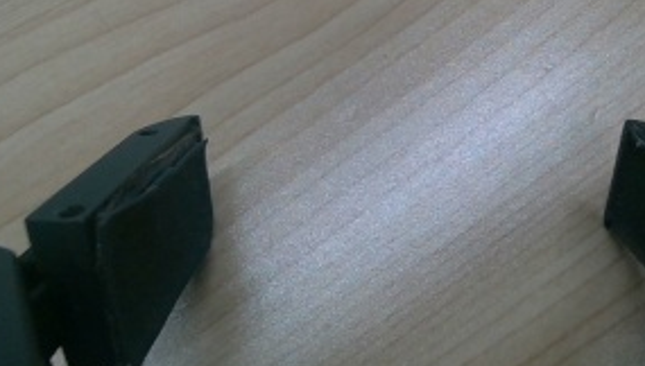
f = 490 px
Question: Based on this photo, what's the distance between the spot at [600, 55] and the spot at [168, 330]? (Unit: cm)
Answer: Roughly 11.5 cm

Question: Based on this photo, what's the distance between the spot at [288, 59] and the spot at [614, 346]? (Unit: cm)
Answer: Roughly 9.3 cm

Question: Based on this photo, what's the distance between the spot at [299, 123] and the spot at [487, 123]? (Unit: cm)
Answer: Roughly 4.3 cm

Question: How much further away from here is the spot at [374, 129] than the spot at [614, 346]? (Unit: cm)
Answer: Roughly 2.1 cm

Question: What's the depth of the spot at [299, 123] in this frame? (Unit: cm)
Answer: Roughly 11.2 cm

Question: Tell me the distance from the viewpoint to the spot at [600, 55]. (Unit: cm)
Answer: Roughly 11.3 cm

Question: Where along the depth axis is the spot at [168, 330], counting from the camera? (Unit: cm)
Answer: Roughly 9.9 cm

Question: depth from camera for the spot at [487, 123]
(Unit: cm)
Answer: Roughly 10.9 cm

